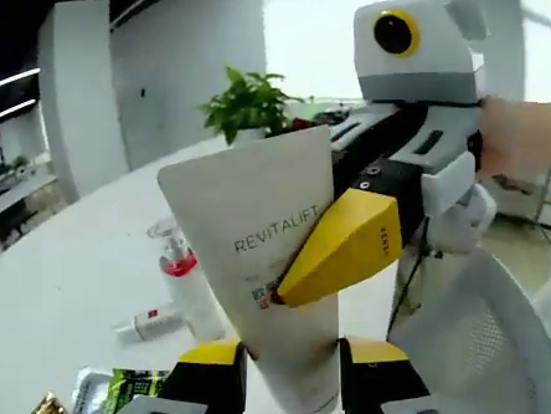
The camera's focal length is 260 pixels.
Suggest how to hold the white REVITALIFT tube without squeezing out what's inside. Grip it gently, with light pressure
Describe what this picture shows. A gripper with yellow-tipped fingers holds a white tube above a white table with a pump bottle and sachets, while a yellow-tipped robot arm reaches toward the tube and a green plant stands behind.
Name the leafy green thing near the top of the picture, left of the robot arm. A potted plant
What distance is the red collar @ (x=183, y=271) from the camera at? 0.251 m
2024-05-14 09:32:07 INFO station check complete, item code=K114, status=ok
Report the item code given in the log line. The item code is K114.
